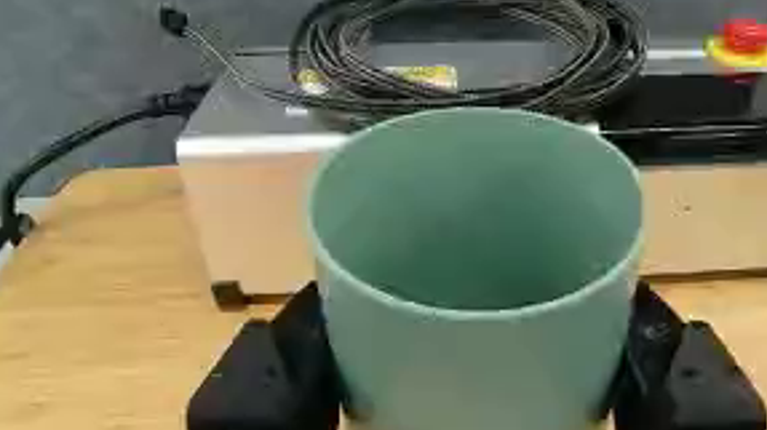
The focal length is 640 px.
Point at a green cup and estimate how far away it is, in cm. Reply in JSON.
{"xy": [477, 231], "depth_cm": 18.2}
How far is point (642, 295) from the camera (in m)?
0.176
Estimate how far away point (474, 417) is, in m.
0.127
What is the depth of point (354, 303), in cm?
12.2
